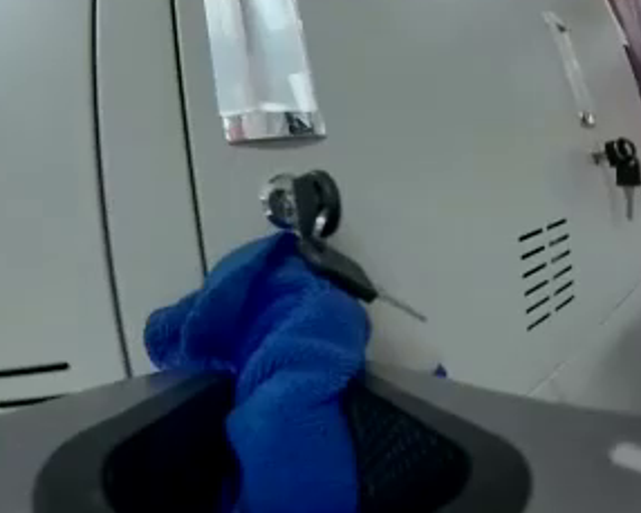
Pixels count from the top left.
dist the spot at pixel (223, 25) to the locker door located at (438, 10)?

approximately 13.3 cm

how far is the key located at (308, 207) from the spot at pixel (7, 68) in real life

approximately 11.8 cm

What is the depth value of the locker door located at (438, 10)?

approximately 16.3 cm

